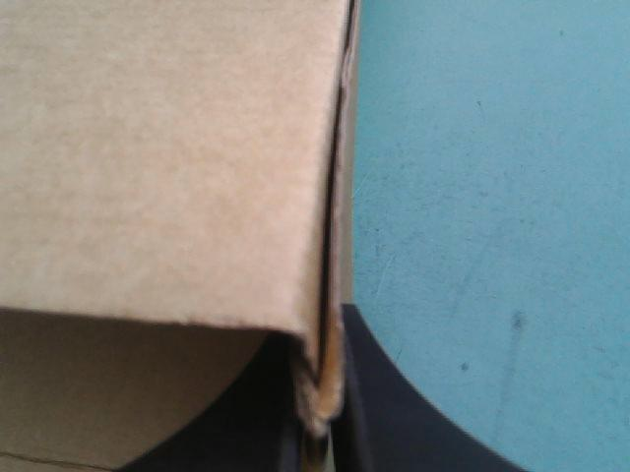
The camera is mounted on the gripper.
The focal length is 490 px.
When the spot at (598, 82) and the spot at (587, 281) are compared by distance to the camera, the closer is the spot at (587, 281).
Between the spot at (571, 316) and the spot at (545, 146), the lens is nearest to the spot at (571, 316).
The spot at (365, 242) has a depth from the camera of 281 mm.
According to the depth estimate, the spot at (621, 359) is 239 mm from the camera.
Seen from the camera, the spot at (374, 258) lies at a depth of 276 mm.
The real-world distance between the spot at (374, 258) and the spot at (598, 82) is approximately 191 mm.
